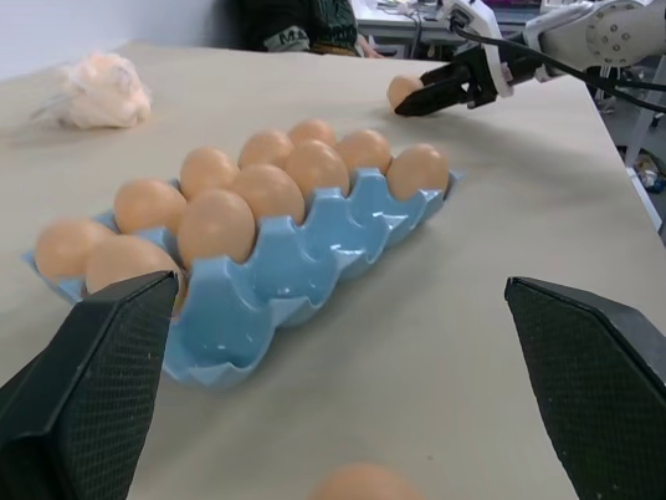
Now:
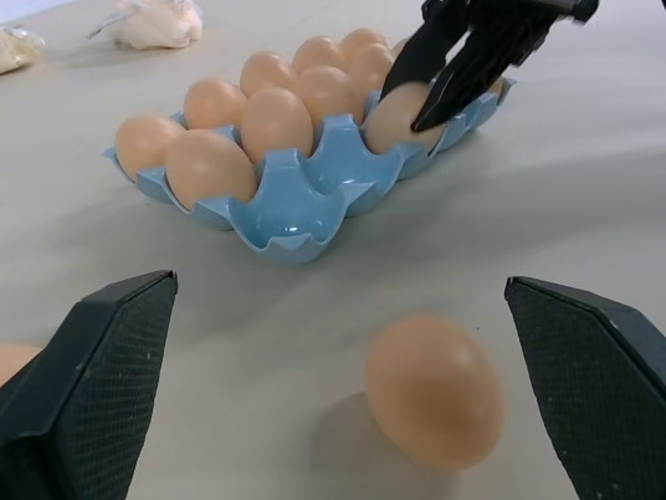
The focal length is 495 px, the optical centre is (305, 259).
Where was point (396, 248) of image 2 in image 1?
[337, 360]
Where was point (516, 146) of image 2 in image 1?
[459, 239]
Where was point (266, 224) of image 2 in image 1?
[191, 343]
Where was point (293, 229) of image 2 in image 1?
[221, 348]
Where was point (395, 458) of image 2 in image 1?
out of view
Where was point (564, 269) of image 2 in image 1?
[512, 382]
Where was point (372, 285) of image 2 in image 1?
[309, 408]
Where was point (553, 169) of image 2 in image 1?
[497, 265]
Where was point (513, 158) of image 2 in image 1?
[457, 252]
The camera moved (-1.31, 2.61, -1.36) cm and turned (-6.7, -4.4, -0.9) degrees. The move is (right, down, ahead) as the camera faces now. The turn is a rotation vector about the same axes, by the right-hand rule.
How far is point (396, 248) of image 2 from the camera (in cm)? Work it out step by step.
In image 1: (337, 360)
Lens distortion: small
Corrected for the turn = (337, 360) rotated by (6.7, 4.4, 0.9) degrees = (373, 302)
Shift in y = 302 - 248 = 54 px
Pixels from centre = 302 - 259 = 43 px
Depth = (focal length * move down - pixels from centre * move ahead) / shift = (495 * 2.61 - 43 * (-1.36)) / 54 = (1291.95 - (-58.48)) / 54 = 1350.43 / 54 = 25.0 cm
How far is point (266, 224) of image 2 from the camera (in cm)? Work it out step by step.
In image 1: (191, 343)
Lens distortion: small
Corrected for the turn = (191, 343) rotated by (6.7, 4.4, 0.9) degrees = (231, 282)
Shift in y = 282 - 224 = 58 px
Pixels from centre = 282 - 259 = 23 px
Depth = (focal length * move down - pixels from centre * move ahead) / shift = (495 * 2.61 - 23 * (-1.36)) / 58 = (1291.95 - (-31.28)) / 58 = 1323.23 / 58 = 22.8 cm
